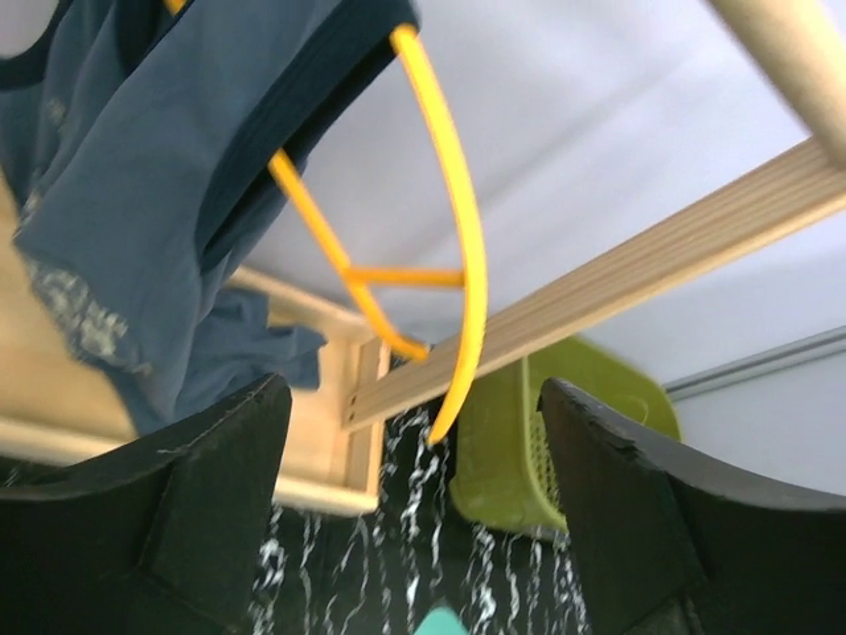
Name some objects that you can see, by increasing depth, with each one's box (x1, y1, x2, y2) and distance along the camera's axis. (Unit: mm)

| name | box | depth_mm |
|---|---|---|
| dark blue cloth | [0, 0, 416, 422] | 214 |
| wooden drawer | [0, 187, 390, 515] | 470 |
| wooden frame | [0, 0, 846, 513] | 471 |
| dark blue cloth | [98, 287, 325, 434] | 567 |
| green plastic bin | [449, 337, 679, 532] | 631 |

